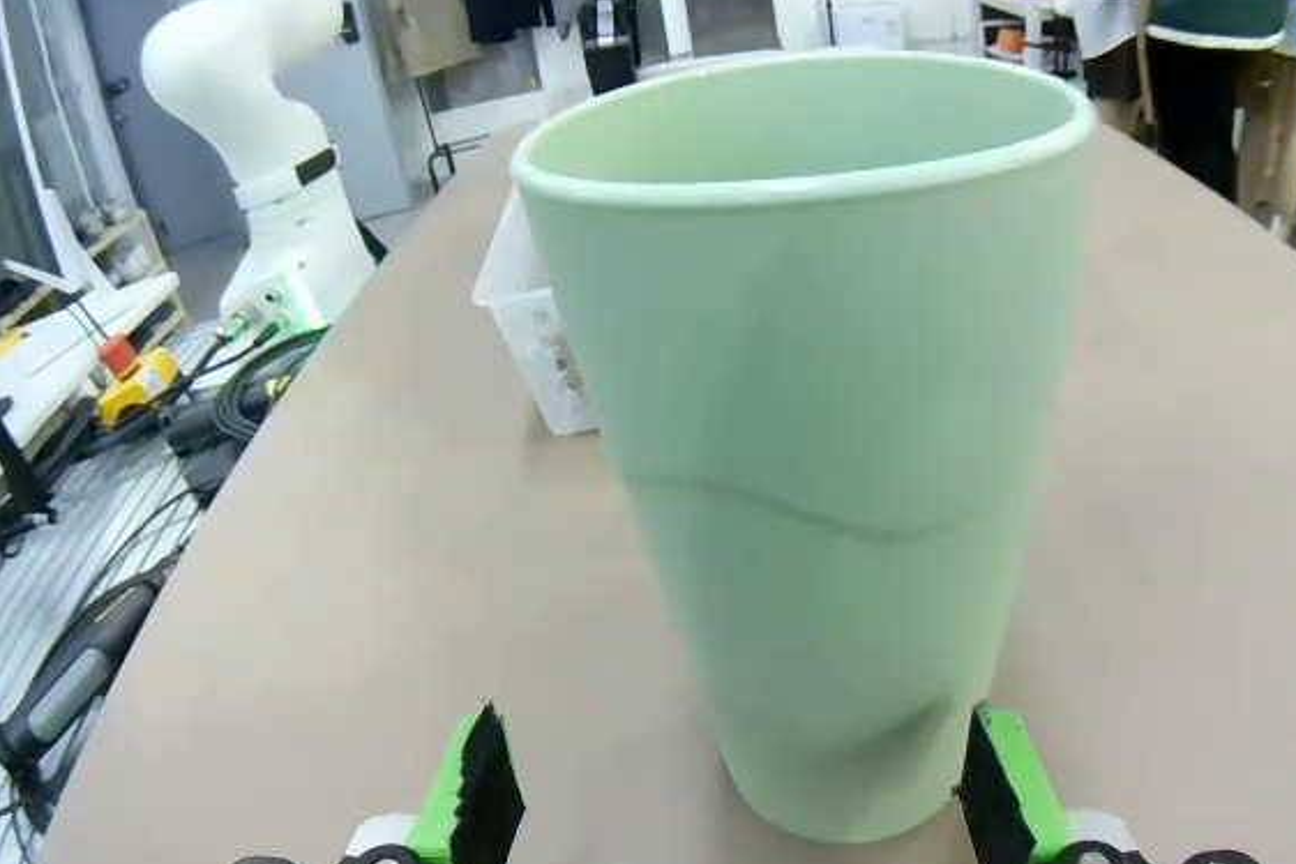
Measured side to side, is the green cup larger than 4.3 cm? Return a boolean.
True

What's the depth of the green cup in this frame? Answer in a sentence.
In this image, the depth of the green cup is roughly 10.7 cm.

